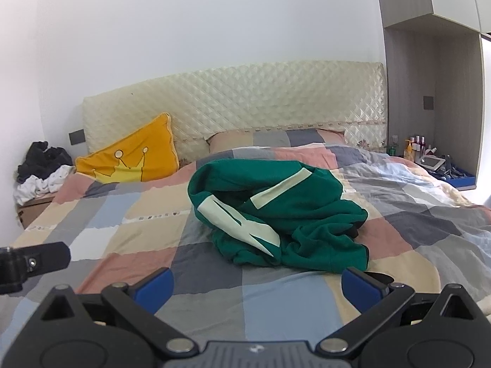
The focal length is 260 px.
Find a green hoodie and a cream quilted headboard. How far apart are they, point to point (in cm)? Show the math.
Green hoodie: at (268, 212), depth ~ 56.4 cm
Cream quilted headboard: at (335, 94), depth ~ 128.6 cm
Gap across the image ~ 73.1 cm
Depth gap = 128.6 - 56.4 = 72.2 cm
Straight-line distance = sqrt(gap across the image**2 + depth gap**2) = sqrt(73.1**2 + 72.2**2) = 102.7 cm
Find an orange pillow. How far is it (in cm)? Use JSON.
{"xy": [144, 156], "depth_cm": 120.4}
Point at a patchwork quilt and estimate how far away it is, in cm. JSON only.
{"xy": [423, 234], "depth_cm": 57.0}
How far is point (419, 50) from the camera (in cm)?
119.4
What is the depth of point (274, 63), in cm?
123.7
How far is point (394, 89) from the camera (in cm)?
130.7
